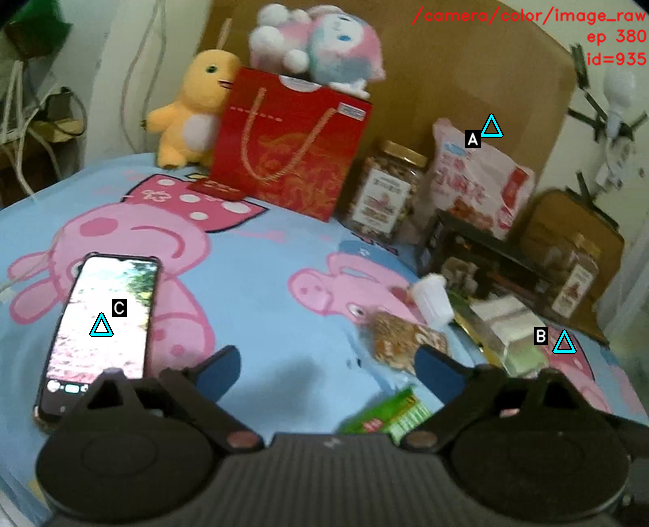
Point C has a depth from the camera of sixteen centimetres.
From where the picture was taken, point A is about forty-six centimetres away.
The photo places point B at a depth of forty-one centimetres.
